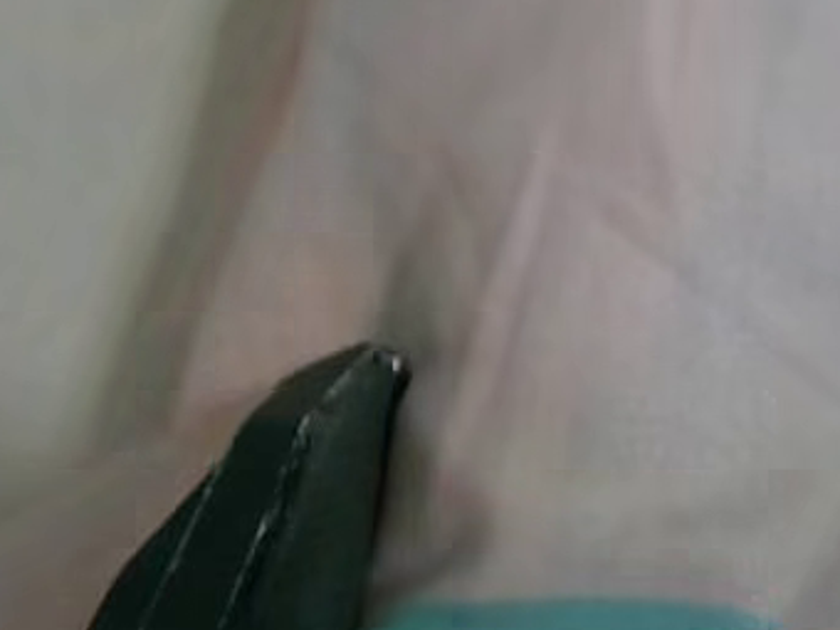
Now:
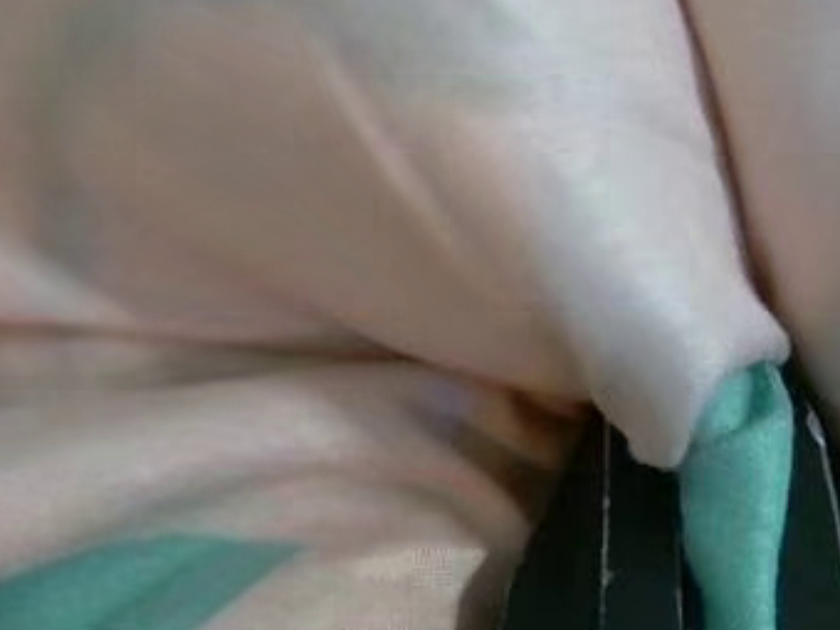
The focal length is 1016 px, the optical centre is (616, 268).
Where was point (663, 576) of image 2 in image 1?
moved
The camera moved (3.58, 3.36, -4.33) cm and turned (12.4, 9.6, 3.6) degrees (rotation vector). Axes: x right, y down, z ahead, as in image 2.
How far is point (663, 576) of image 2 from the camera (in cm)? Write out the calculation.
In image 1: it moved, so can't triangulate
Depth by eye ~ 7.4 cm
